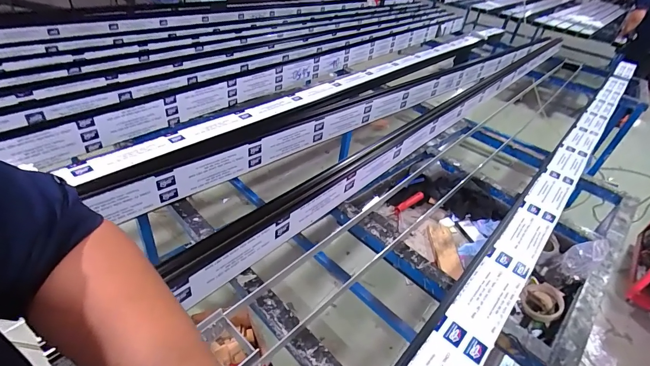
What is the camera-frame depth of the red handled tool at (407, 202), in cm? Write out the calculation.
Edge pixels: (394, 211), (423, 193)
Actual size parallel to the image plane: about 11.1 cm
Size in the image = sqrt((423 - 394)^2 + (211 - 193)^2) = 34 px
Focal length: about 340 px
Distance from the camera = focal length * actual size / size in the image = 340 * 11.1 / 34 = 111.0 cm
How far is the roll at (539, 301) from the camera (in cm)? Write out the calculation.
Edge pixels: (520, 303), (564, 303)
Actual size parallel to the image plane: about 10.8 cm
Size in the image = 564 - 520 = 44 px
Distance from the camera = focal length * actual size / size in the image = 340 * 10.8 / 44 = 83.5 cm
